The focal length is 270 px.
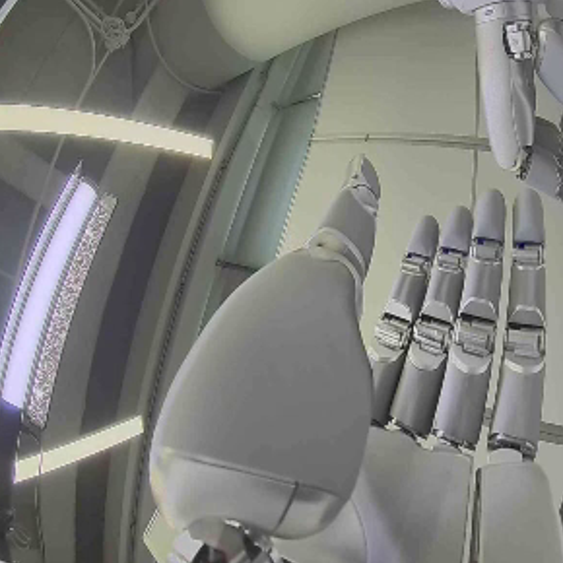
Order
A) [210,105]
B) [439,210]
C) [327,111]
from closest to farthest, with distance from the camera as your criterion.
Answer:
[439,210]
[327,111]
[210,105]

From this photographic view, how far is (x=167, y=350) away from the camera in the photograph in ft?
6.193

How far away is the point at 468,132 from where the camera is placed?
2.850 ft

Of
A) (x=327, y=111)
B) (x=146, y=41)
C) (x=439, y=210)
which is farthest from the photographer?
(x=146, y=41)

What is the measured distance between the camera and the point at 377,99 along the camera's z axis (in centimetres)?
118.3

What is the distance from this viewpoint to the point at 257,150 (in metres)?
2.088

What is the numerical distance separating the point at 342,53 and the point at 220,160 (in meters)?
1.067

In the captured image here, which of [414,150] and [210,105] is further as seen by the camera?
[210,105]

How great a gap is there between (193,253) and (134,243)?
54.8cm

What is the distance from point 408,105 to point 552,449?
1.354m

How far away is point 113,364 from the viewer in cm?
192.7

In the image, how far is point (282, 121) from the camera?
203.6 cm

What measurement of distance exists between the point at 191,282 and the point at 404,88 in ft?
5.621

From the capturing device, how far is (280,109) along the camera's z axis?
6.838ft

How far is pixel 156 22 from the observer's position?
154.0cm

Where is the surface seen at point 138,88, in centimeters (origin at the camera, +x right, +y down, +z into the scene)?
(-133.7, -134.3, 198.2)

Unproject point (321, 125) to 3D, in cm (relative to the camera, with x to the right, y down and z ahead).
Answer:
(20.4, -70.7, 136.9)

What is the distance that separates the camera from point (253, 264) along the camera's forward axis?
185.7 centimetres

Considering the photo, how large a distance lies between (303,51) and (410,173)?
1762 mm

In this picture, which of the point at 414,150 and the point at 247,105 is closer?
the point at 414,150

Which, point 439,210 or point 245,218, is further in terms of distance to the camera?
point 245,218

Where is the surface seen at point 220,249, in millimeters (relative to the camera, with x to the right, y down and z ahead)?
(-482, -199, 2054)

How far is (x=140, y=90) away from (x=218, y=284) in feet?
5.076
